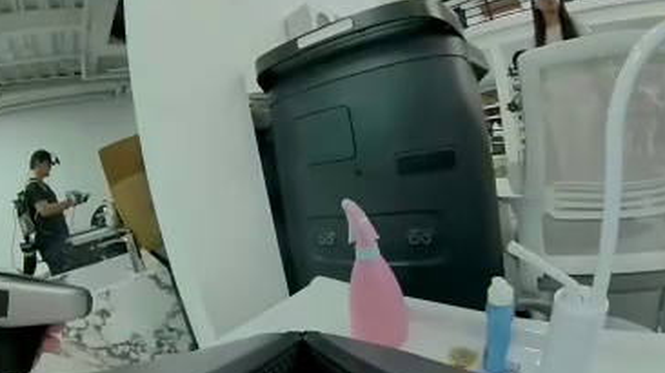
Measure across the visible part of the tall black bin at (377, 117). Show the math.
Physical size ≈ 52.6 cm
Edge pixels: (274, 168), (490, 150)
Apparent size = √((490 − 274)² + (168 − 150)²) = 217 px
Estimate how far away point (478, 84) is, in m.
0.54
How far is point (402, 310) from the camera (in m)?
0.35
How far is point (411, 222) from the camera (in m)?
0.57
